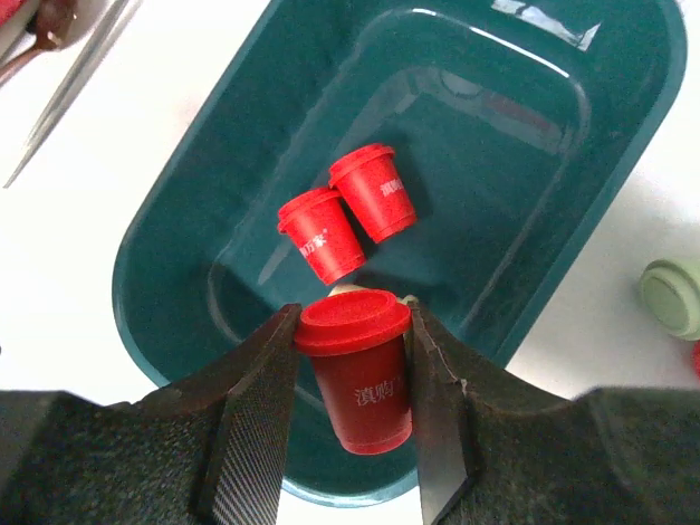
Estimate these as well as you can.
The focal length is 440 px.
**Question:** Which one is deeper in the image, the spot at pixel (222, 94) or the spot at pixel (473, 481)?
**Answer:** spot at pixel (222, 94)

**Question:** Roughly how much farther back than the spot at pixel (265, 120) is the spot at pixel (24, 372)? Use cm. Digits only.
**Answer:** 5.0

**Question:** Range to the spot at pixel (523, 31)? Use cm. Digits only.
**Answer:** 21.8

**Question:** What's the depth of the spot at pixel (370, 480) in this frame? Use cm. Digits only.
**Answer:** 16.9

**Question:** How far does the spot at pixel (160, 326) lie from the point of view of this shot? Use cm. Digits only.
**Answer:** 20.7

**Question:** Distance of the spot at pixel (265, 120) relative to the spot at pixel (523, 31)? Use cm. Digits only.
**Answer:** 13.7

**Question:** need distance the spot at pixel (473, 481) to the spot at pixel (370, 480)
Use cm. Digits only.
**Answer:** 12.1

